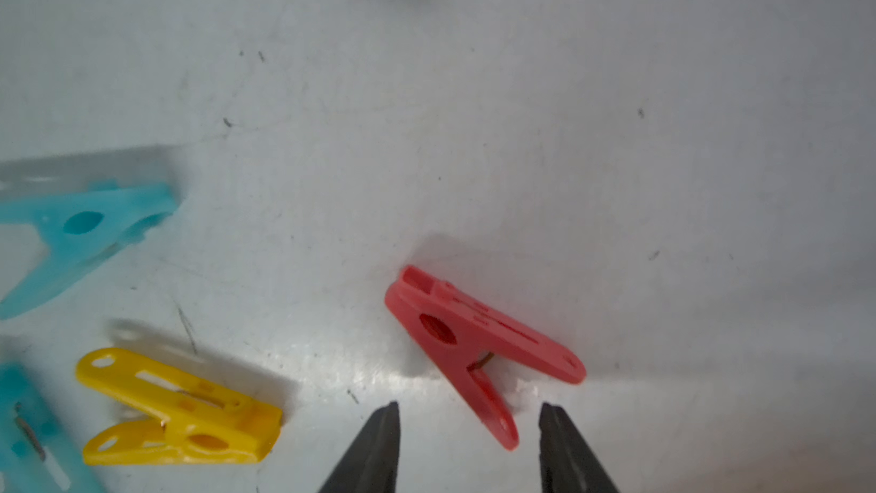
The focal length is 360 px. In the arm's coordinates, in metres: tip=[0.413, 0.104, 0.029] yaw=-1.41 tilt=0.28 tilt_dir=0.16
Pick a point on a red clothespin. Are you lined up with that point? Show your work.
Red clothespin: pixel (456, 327)
Spot straight below the gripper: (474, 413)
Error right in the picture ≈ -0.005 m
Error up in the picture ≈ 0.025 m
Picture right, in the arm's axes = (cos(yaw), sin(yaw)) = (cos(-1.41), sin(-1.41)) = (0.160, -0.987)
Picture up, in the arm's axes = (-sin(yaw), cos(yaw)) = (0.987, 0.160)
Move = error right × picture right + error up × picture up = -0.005 × (0.160, -0.987) + 0.025 × (0.987, 0.160) = (0.024, 0.009) m
Target = tip + move = (0.413, 0.104) + (0.024, 0.009) = (0.437, 0.113) m
Length of the move = √(0.024² + 0.009²) = 0.026 m
Lined up (within 0.02 m)? 0.026 ≥ 0.02, so no
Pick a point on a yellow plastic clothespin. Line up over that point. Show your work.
Yellow plastic clothespin: pixel (206, 423)
Spot straight below the gripper: (474, 413)
Error right in the picture ≈ -0.074 m
Error up in the picture ≈ -0.003 m
Picture right, in the arm's axes = (cos(yaw), sin(yaw)) = (cos(-1.41), sin(-1.41)) = (0.160, -0.987)
Picture up, in the arm's axes = (-sin(yaw), cos(yaw)) = (0.987, 0.160)
Move = error right × picture right + error up × picture up = -0.074 × (0.160, -0.987) + (-0.003) × (0.987, 0.160) = (-0.015, 0.073) m
Target = tip + move = (0.413, 0.104) + (-0.015, 0.073) = (0.398, 0.177) m
Length of the move = √((-0.015)² + 0.073²) = 0.075 m
Lined up to begin with (within 0.02 m)? 0.075 ≥ 0.02, so no
